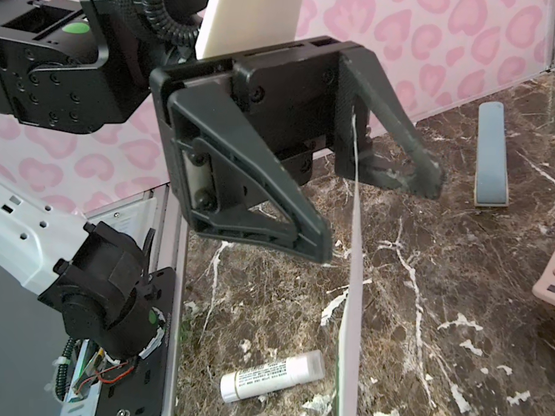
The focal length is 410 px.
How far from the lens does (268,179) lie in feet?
0.500

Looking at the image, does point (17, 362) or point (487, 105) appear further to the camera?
point (17, 362)

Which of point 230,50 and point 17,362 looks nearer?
point 230,50

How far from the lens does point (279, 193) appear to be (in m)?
0.151

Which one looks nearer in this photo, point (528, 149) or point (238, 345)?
point (238, 345)

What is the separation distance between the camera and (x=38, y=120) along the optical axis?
28.0cm

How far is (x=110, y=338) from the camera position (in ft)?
1.554

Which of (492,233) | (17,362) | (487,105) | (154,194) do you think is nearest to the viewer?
(492,233)

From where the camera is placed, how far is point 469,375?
36.2cm

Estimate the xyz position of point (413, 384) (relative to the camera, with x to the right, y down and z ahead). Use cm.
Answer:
(13.0, 15.4, 37.6)

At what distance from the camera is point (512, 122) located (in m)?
0.579

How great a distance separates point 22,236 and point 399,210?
41.3 centimetres

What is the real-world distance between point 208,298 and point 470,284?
1.055ft

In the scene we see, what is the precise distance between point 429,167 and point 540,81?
0.621 m

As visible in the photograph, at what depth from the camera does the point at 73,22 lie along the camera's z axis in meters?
0.276

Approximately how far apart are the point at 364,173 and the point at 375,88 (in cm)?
4.6

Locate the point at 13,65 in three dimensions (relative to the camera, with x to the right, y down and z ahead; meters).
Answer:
(-0.150, -0.079, 0.261)

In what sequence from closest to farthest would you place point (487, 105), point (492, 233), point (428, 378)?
point (428, 378) → point (492, 233) → point (487, 105)

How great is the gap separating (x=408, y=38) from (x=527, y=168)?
300 mm

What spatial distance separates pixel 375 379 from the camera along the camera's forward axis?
0.394 m

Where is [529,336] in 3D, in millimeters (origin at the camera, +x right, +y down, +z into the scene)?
(242, 115, 363)

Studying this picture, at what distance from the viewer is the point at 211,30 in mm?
177

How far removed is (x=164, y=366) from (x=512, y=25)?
745mm
